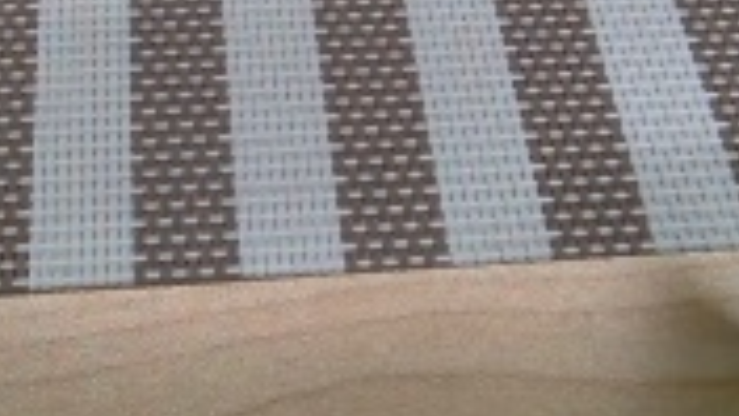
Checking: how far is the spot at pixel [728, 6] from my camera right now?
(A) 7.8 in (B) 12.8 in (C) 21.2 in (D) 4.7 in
D
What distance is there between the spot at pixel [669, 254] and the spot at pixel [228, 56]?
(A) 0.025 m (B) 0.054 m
B
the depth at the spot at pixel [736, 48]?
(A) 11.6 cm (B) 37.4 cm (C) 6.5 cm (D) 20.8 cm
A
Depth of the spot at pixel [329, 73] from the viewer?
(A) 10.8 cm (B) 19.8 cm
A
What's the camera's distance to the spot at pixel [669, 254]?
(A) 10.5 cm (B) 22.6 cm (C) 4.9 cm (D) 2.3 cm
A
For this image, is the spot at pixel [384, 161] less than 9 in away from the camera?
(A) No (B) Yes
B
